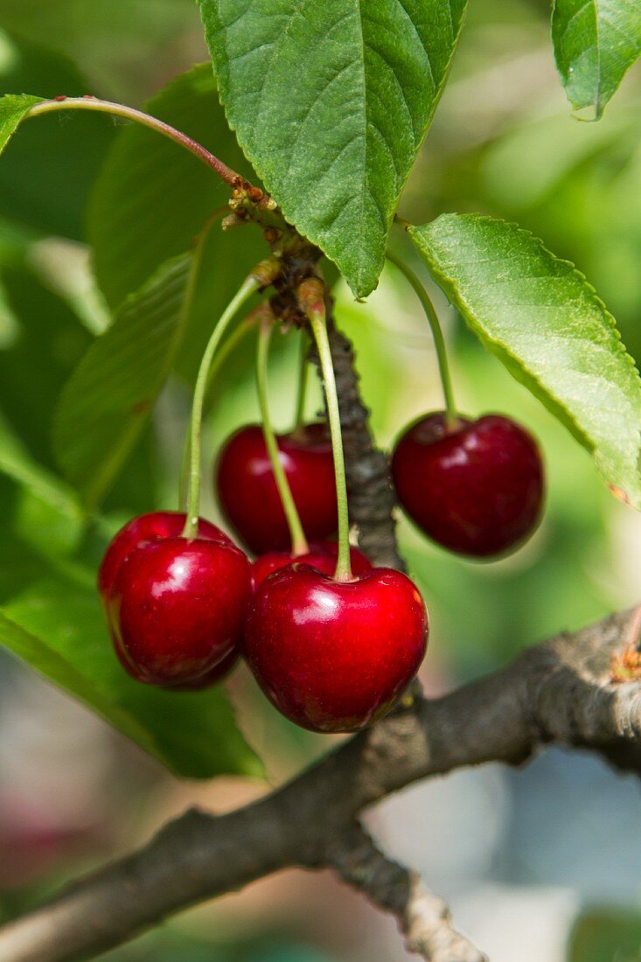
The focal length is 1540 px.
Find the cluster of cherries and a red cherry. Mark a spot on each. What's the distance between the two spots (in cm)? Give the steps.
Cluster of cherries: pixel (298, 571), depth ≈ 20.0 cm
Red cherry: pixel (335, 644), depth ≈ 19.4 cm
Gap across the image ≈ 1.0 cm
Depth gap = 20.0 - 19.4 = 0.6 cm
Straight-line distance = sqrt(gap across the image^2 + depth gap^2) = sqrt(1.0^2 + 0.6^2) = 1.2 cm
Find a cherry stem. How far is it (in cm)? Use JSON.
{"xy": [332, 404], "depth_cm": 19.9}
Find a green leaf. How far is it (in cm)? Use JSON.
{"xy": [121, 382], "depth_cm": 24.0}
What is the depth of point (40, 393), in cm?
28.3
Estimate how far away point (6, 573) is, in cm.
25.7
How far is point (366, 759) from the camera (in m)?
0.240
